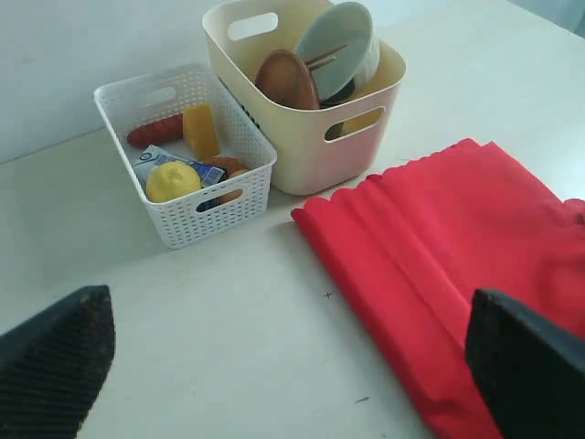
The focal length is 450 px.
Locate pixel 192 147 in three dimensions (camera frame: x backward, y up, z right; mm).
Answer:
(-588, 67, -128)

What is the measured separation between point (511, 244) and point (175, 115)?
447mm

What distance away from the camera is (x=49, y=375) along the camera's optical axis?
0.091 metres

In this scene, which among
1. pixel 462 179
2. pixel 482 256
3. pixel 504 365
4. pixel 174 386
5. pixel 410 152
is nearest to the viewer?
pixel 504 365

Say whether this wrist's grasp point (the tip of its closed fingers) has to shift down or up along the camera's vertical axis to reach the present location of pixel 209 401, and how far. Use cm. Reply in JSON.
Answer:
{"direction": "down", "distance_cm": 14.6}

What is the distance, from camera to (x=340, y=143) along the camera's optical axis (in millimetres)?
505

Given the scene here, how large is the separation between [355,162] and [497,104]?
0.981 feet

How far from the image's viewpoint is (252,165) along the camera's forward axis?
552mm

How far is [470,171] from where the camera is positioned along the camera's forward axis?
576 mm

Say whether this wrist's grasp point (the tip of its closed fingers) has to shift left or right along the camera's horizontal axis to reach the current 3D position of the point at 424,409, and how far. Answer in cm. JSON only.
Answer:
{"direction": "right", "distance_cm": 11.2}

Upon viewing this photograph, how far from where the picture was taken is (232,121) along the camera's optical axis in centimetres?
56.1

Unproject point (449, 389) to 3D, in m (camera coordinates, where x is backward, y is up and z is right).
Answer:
(-0.392, -0.164, 0.137)

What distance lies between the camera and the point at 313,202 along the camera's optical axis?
0.536 meters

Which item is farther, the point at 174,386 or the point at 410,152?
the point at 410,152

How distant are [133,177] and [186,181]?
0.054 metres

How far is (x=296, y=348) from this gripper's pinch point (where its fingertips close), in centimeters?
33.2

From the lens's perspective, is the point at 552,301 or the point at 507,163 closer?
the point at 552,301

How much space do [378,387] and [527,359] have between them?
347 millimetres

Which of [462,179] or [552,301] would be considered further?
[462,179]

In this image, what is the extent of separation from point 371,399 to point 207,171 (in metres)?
0.288

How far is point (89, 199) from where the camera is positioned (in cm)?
54.6

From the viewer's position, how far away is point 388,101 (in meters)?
0.496

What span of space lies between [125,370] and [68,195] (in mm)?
242

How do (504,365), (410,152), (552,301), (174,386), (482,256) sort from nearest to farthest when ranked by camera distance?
(504,365), (174,386), (552,301), (482,256), (410,152)

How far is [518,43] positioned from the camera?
0.829 metres

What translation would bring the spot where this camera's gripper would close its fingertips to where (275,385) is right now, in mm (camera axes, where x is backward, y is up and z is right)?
(-289, -136, -15)

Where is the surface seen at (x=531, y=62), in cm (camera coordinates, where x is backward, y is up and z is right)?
(-78.8, 23.7, 41.8)
